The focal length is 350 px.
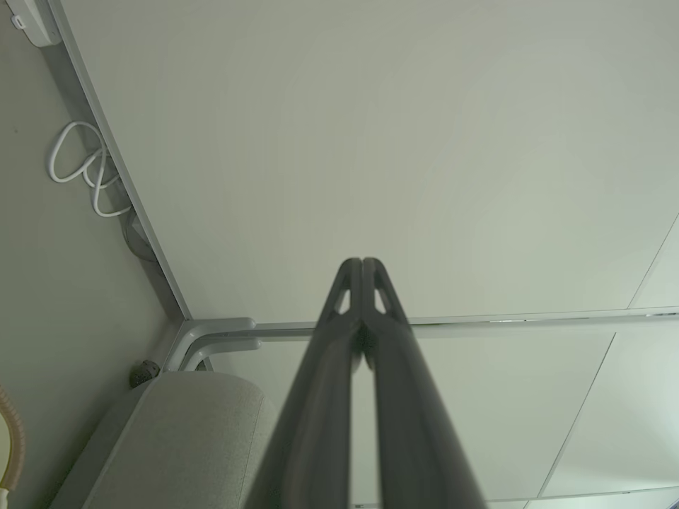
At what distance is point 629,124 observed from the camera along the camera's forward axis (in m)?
0.58

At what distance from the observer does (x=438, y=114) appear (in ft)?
1.99

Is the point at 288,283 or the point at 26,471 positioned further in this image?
the point at 288,283

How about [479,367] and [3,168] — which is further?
[479,367]

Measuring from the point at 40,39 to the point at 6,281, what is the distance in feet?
1.32

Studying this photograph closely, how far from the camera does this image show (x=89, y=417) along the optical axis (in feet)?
2.26

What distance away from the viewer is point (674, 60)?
513mm

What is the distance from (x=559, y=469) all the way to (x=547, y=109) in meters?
1.42

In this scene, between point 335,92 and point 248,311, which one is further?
point 248,311

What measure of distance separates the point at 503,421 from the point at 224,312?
0.96m

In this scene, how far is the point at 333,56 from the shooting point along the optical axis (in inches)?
22.21

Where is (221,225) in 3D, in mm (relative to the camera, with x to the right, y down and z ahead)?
(-254, -64, 768)

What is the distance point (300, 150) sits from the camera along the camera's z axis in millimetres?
661

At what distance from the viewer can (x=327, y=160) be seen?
2.195 feet

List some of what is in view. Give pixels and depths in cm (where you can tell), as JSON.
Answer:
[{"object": "grey seat", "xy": [188, 438], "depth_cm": 59.2}, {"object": "pale partition panel", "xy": [414, 142], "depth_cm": 63.8}, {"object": "white cable", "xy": [83, 170]}]

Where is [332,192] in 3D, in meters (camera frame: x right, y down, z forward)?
(-0.013, -0.128, 0.709)

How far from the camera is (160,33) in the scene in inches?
22.03

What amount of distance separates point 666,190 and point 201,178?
3.181 ft
